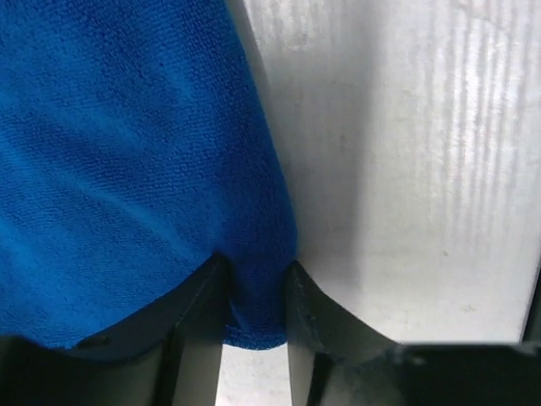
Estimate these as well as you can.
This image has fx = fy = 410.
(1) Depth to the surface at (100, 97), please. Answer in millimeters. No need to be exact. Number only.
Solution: 124
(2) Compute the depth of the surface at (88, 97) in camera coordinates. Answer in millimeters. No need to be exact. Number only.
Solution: 124
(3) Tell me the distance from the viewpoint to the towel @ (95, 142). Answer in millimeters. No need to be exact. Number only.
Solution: 131
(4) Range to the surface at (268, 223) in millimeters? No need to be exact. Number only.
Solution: 134
